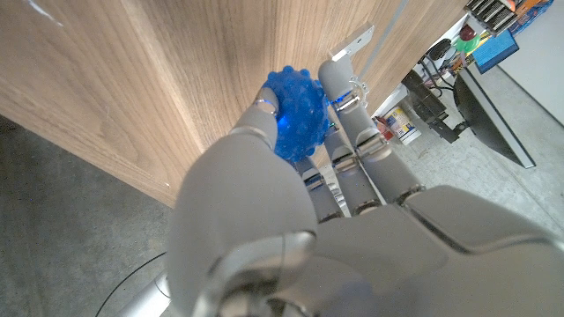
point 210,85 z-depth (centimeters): 22.2
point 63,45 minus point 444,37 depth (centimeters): -55.5
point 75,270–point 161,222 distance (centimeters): 34.4
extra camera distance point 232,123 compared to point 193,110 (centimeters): 6.3
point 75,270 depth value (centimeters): 79.7
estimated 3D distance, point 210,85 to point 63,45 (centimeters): 11.2
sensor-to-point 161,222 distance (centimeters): 89.9
